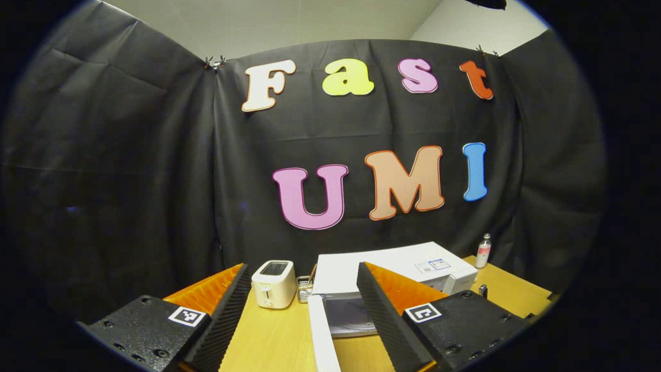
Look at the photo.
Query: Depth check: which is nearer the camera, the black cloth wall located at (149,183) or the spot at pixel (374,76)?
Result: The black cloth wall located at (149,183) is the nearer one.
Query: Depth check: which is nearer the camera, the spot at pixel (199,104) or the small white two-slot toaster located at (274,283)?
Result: The small white two-slot toaster located at (274,283) is the nearer one.
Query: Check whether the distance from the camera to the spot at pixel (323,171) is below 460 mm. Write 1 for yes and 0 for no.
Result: 0
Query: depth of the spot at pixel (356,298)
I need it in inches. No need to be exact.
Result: Roughly 15 in from the viewpoint.
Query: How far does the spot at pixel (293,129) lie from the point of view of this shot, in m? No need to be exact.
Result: Estimated at 0.81 m.
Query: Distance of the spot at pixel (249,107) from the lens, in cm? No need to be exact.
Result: The camera is 82 cm from the spot at pixel (249,107).
